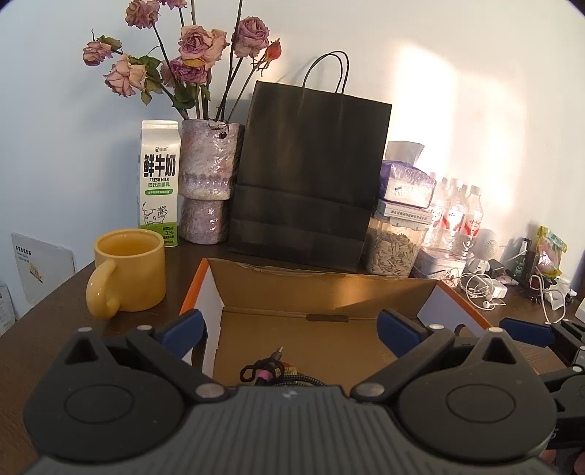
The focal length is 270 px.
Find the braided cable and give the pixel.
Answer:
(282, 379)

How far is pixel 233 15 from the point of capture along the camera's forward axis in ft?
1.484

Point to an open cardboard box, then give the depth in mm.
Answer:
(322, 292), 342 mm

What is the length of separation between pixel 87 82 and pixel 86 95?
0.133 feet

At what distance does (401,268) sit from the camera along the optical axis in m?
0.520

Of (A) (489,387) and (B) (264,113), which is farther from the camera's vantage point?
(B) (264,113)

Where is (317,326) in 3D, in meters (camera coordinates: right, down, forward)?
(0.034, 0.106, 0.336)

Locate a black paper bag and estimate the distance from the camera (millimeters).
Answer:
[307, 175], 479 millimeters

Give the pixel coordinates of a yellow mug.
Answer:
[128,270]

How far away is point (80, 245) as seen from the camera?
0.658 m

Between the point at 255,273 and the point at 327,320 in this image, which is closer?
the point at 255,273

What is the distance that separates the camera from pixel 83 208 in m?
0.620

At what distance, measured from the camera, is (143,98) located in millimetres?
374

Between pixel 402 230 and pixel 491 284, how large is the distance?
278 millimetres

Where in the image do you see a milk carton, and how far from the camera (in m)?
[159, 183], 0.429 m

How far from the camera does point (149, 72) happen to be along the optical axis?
379mm

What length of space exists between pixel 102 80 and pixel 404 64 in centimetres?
76.9

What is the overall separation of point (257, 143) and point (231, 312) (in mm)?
298

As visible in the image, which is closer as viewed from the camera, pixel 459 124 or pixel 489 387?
pixel 489 387

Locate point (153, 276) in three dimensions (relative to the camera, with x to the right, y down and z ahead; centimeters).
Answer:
(-16.7, 3.9, 29.9)

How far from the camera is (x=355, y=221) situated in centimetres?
49.3

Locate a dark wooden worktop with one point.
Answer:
(48, 314)

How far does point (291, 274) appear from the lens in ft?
1.075
